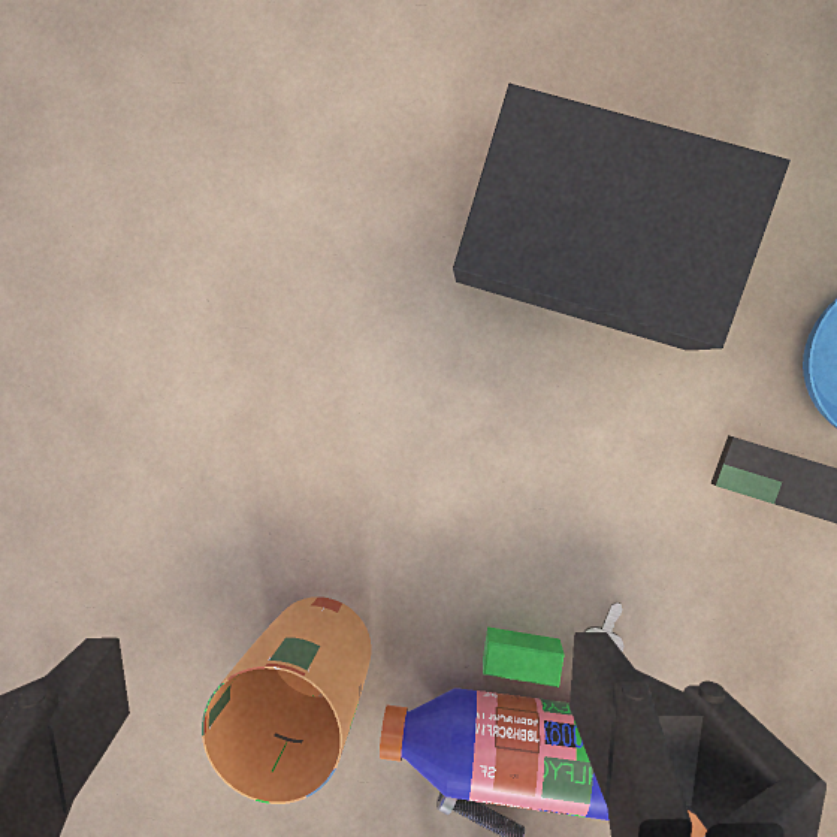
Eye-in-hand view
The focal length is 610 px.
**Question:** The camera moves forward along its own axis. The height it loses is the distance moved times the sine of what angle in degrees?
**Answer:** 83 deg

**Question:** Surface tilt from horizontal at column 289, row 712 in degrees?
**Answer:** 88 deg

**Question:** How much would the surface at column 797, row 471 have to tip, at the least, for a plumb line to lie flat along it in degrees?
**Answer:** 90 deg

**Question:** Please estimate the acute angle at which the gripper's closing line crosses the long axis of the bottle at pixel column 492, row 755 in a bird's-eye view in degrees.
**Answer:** 5 deg

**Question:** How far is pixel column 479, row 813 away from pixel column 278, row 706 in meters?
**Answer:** 0.147 m

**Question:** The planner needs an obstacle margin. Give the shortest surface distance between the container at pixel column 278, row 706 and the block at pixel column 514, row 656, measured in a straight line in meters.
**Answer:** 0.072 m

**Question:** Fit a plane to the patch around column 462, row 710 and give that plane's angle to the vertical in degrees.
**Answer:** 23 deg

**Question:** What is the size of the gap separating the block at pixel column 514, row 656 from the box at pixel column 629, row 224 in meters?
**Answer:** 0.196 m

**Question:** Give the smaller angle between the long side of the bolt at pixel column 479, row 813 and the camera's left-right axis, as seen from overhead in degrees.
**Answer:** 26 deg

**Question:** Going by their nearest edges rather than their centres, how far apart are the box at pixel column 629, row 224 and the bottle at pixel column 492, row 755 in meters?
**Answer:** 0.220 m

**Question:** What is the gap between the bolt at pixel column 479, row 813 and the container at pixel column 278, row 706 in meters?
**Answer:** 0.085 m

